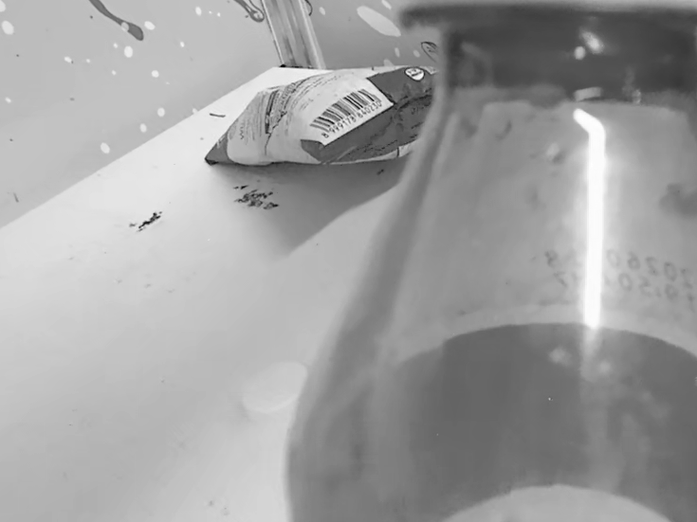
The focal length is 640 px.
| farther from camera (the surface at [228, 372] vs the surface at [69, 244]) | The surface at [69, 244]. |
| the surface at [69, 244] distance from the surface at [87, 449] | 263 mm. |
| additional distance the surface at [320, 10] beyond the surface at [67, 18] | 160 mm. |
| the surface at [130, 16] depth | 823 mm. |
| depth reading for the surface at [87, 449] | 440 mm. |
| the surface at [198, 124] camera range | 824 mm. |
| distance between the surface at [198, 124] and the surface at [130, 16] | 129 mm. |
